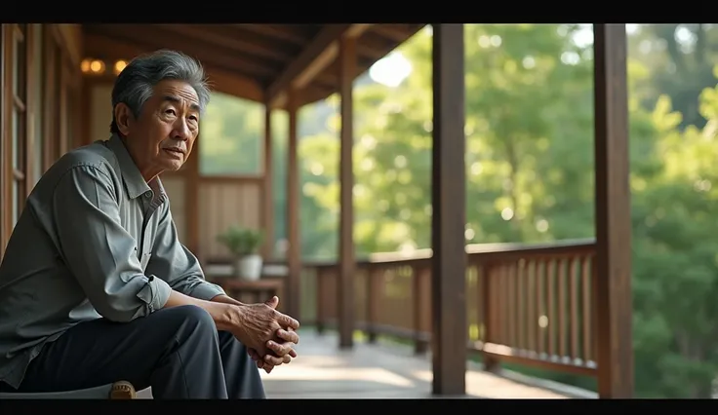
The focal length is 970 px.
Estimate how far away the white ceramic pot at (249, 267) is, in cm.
939.1
